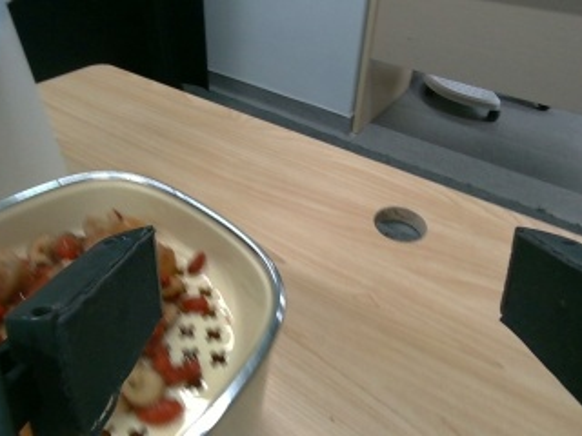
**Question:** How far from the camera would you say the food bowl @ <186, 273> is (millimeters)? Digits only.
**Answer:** 187

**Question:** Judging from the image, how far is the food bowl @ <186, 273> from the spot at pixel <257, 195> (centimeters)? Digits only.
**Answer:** 22.1

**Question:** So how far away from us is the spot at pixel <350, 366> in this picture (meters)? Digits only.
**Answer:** 0.265

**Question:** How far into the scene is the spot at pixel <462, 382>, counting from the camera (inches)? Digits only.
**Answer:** 10.2

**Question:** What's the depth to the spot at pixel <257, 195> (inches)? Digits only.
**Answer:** 15.8

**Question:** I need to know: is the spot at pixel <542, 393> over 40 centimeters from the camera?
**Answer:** No.

